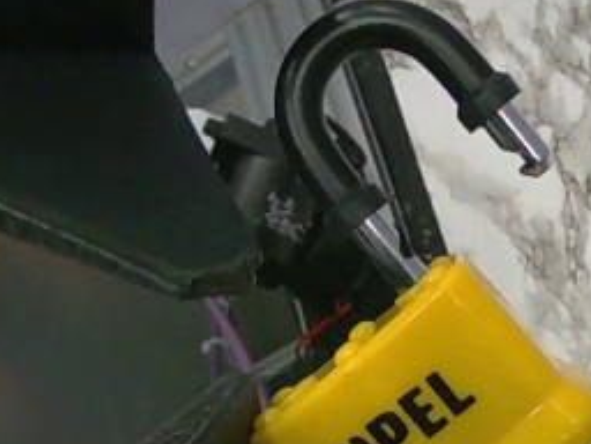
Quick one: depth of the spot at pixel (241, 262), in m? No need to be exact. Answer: 0.14
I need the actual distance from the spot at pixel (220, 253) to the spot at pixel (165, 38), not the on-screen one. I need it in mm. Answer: 706
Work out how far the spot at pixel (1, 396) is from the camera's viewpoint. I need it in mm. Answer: 791
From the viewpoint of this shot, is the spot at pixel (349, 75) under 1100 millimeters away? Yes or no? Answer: Yes.
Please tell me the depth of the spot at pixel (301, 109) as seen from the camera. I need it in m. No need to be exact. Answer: 0.14
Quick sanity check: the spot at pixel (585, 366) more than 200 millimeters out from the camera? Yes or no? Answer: Yes.
